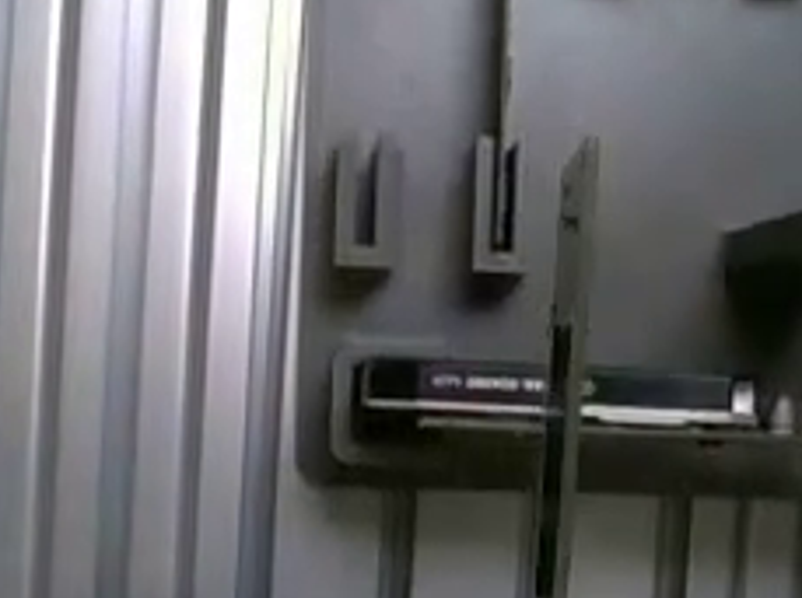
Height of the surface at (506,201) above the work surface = 16 mm
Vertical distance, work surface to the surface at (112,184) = 0 mm
